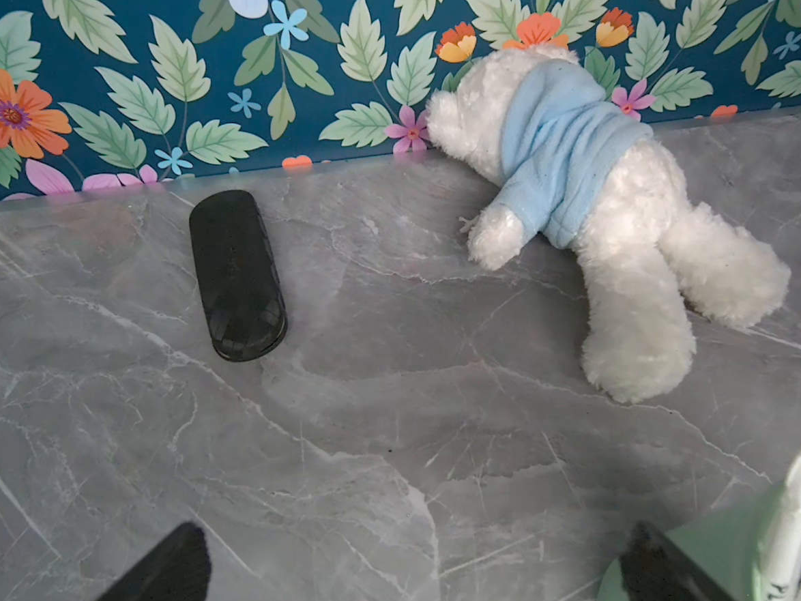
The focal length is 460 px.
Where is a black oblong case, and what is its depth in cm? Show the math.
Pixel: (228, 236)
Opposite edges: (199, 284), (274, 267)
Span in pixels = sqrt((274 - 199)^2 + (284 - 267)^2) = 77 px
Real span ≈ 6.0 cm
Distance from the camera = focal length * real span / span in pixels = 460 * 6.0 / 77 = 35.8 cm
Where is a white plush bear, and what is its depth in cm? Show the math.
Pixel: (633, 270)
Opposite edges: (459, 85), (688, 323)
Span in pixels = sqrt((688 - 459)^2 + (323 - 85)^2) = 330 px
Real span ≈ 25.3 cm
Distance from the camera = focal length * real span / span in pixels = 460 * 25.3 / 330 = 35.3 cm
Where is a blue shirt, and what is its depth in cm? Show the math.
Pixel: (565, 136)
Opposite edges: (511, 209), (602, 87)
Span in pixels = sqrt((602 - 511)^2 + (209 - 87)^2) = 152 px
Real span ≈ 11.3 cm
Distance from the camera = focal length * real span / span in pixels = 460 * 11.3 / 152 = 34.2 cm
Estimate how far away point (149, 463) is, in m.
0.322
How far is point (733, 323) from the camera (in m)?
0.368
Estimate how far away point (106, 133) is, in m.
0.440
